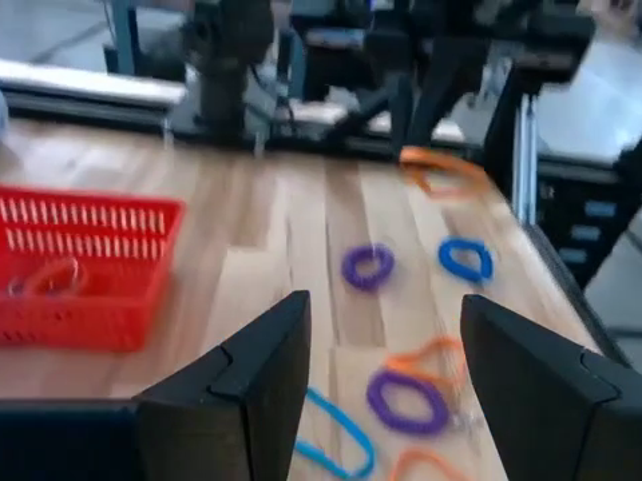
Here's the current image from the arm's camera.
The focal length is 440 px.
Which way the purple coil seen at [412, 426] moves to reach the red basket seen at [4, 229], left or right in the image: left.
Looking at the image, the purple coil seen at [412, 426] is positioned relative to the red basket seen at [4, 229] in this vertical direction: down.
